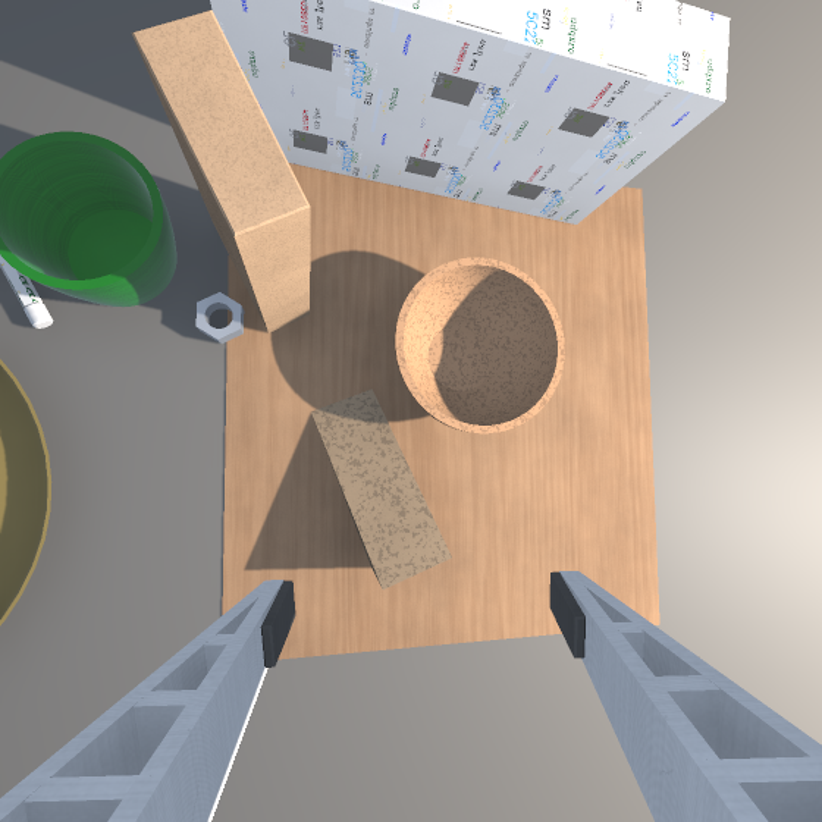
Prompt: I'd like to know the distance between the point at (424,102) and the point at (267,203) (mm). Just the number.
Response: 136

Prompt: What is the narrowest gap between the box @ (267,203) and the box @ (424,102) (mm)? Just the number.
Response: 35

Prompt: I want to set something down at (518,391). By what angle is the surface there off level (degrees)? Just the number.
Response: 60

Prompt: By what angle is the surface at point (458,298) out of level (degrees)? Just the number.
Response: 52

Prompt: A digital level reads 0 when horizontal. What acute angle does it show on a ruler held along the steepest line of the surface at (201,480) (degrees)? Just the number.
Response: 0

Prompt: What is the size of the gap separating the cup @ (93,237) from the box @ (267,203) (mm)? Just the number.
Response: 19

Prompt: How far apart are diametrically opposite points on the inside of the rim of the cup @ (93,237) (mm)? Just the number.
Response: 72

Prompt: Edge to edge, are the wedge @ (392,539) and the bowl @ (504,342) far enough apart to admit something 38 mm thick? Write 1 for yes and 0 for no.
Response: 0

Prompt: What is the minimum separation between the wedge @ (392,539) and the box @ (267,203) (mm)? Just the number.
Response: 57

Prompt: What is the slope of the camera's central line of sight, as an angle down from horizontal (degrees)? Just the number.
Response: 78

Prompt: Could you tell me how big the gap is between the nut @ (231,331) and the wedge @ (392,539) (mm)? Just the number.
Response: 66

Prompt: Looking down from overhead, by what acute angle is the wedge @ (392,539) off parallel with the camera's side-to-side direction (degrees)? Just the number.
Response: 68

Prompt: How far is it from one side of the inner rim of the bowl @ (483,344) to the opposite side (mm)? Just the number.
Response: 98

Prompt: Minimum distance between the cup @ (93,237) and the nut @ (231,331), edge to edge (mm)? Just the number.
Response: 22

